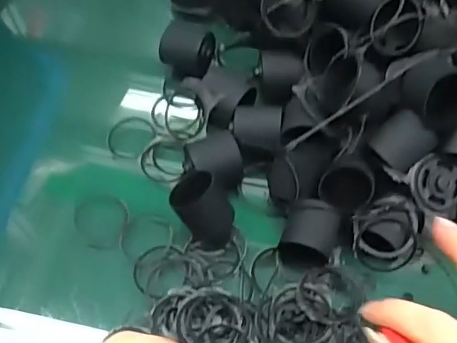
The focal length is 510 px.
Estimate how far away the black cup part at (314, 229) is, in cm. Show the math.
Opposite edges: (310, 199), (310, 267)
Actual span ≈ 4.0 cm
Apparent span = 267 − 199 = 68 px
Distance from the camera = focal length × actual span ÷ apparent span = 510 × 4.0 ÷ 68 = 30.0 cm
